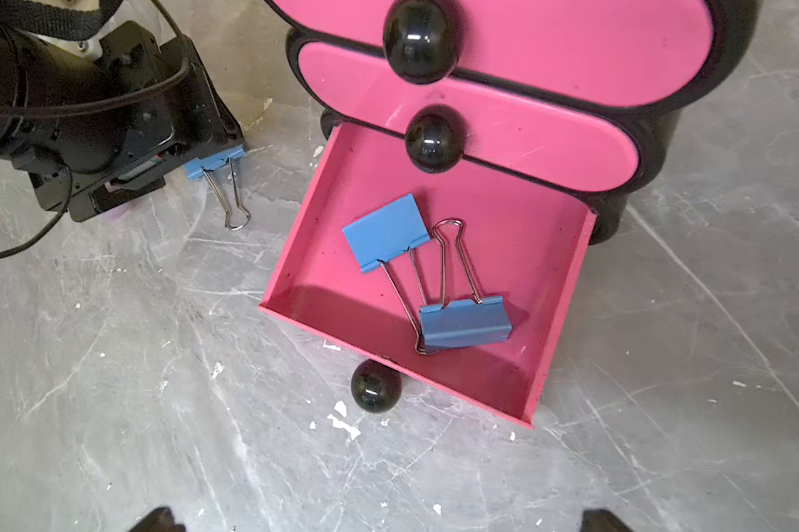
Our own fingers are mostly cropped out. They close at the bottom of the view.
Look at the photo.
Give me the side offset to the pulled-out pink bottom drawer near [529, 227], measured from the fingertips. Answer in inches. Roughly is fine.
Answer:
I'd say 4 inches right.
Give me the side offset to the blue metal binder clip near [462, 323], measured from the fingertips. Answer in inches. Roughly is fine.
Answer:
I'd say 2 inches right.
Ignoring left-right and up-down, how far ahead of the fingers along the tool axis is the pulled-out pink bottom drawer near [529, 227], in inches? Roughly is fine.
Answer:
Around 8 inches to go.
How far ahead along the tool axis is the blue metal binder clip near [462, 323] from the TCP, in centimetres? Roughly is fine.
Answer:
That'd be 16 centimetres.
